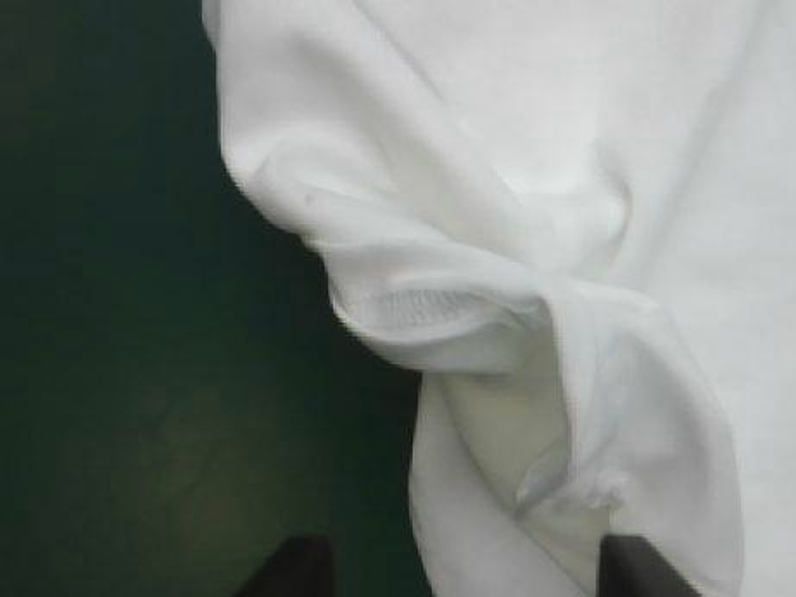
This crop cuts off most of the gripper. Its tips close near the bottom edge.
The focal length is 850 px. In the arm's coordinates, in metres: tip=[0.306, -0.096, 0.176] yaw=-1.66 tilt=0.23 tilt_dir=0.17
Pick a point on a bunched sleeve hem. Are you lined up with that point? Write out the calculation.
Bunched sleeve hem: pixel (437, 311)
Spot straight below the gripper: (488, 460)
Offset right in the image ~ -0.007 m
Offset up in the image ~ 0.037 m
Image right, in the arm's axes = (cos(yaw), sin(yaw)) = (cos(-1.66), sin(-1.66)) = (-0.089, -0.996)
Image up, in the arm's axes = (-sin(yaw), cos(yaw)) = (0.996, -0.089)
Move = offset right * image right + offset up * image up = -0.007 * (-0.089, -0.996) + 0.037 * (0.996, -0.089) = (0.037, 0.004) m
Target = tip + move = (0.306, -0.096) + (0.037, 0.004) = (0.343, -0.092) m
Length of the move = sqrt(0.037**2 + 0.004**2) = 0.037 m
Lined up (within 0.02 m)? 0.037 >= 0.02, so no
